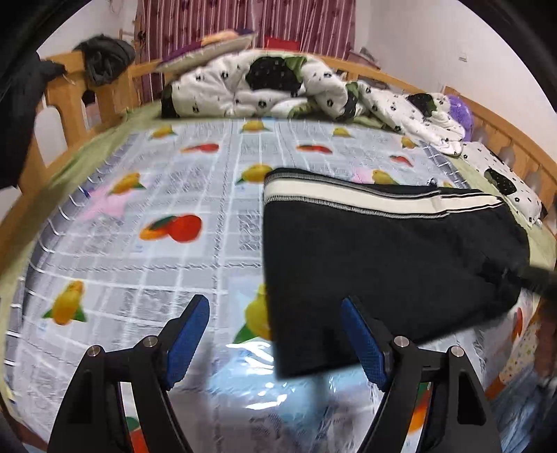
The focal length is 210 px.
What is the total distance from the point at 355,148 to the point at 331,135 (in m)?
0.083

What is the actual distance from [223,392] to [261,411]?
0.102 feet

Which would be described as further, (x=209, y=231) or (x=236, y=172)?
(x=236, y=172)

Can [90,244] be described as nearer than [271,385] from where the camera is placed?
No

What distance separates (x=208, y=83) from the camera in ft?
1.663

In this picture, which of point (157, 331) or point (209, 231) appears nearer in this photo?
point (157, 331)

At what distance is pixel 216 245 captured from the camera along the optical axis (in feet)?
0.755

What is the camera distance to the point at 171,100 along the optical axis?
540 mm

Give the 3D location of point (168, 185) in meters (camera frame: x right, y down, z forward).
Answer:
(-0.173, -0.093, 0.310)

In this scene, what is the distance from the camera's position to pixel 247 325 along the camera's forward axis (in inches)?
6.65

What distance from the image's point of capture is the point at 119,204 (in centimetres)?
27.3

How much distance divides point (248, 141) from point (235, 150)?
57 mm

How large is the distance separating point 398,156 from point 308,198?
0.422m

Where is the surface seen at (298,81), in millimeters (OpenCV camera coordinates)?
(71, -482, 508)

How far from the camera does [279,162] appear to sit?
377mm

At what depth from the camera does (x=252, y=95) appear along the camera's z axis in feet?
1.756

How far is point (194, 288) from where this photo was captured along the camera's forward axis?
191 mm
